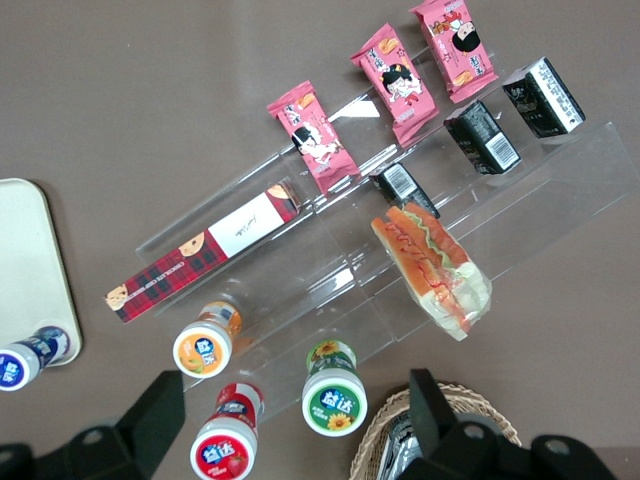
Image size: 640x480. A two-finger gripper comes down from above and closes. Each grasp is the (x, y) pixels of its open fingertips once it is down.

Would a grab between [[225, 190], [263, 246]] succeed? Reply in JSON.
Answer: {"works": false, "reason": "off_balance"}

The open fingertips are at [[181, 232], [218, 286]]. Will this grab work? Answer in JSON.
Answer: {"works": true}

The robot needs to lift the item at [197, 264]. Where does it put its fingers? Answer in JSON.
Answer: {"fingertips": [[193, 227], [227, 278]]}

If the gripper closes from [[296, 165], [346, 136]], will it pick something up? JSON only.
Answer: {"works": true}

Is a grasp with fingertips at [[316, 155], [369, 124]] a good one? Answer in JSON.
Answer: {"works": false, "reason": "finger_hits_object"}

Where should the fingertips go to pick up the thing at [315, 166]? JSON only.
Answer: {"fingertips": [[296, 164], [343, 131]]}

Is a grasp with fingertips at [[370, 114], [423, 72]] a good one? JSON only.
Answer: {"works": true}

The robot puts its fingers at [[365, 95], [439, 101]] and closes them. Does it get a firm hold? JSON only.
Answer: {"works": false, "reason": "blocked"}

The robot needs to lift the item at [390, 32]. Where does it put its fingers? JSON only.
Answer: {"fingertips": [[365, 102], [418, 68]]}

